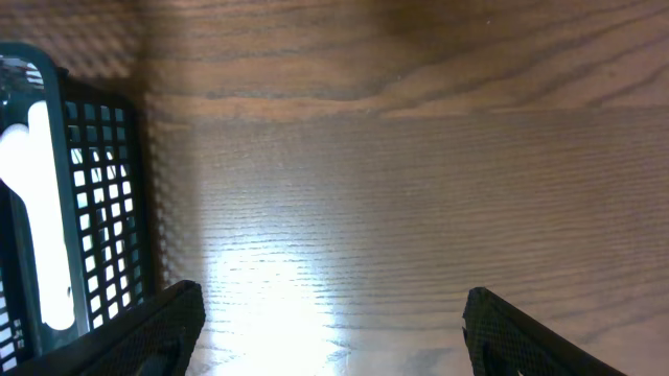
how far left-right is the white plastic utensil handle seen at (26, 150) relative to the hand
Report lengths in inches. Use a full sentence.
Measured left/right from the fingertips, the white plastic utensil handle seen at (26, 150) sits 8.6 inches left.
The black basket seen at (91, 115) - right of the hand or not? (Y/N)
N
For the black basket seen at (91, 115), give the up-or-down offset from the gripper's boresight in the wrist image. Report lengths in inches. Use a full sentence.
In the gripper's frame, the black basket seen at (91, 115) sits relative to its pointing line, up or down, at 1.1 inches up.
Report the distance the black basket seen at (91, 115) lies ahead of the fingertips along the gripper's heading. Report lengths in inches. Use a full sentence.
The fingertips would draw even with the black basket seen at (91, 115) after a forward move of 4.7 inches.
